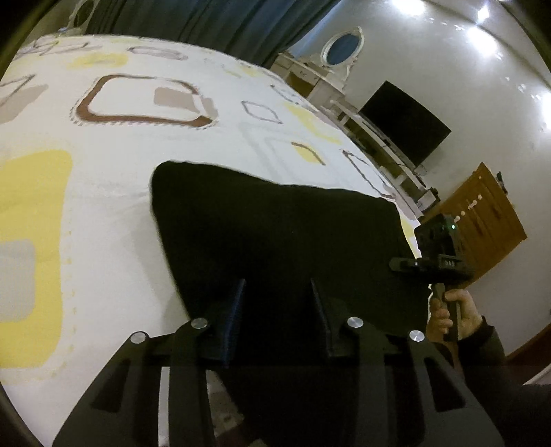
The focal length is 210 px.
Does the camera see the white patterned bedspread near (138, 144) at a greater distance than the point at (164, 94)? No.
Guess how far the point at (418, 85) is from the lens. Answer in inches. ~54.3 inches.
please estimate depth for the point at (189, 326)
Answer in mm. ~69 millimeters.
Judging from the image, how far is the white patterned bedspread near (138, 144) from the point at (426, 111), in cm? ~201.4 centimeters.
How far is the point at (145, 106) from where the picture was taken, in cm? ~23.8 centimeters.
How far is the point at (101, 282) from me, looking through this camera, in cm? ~9.9 centimeters.
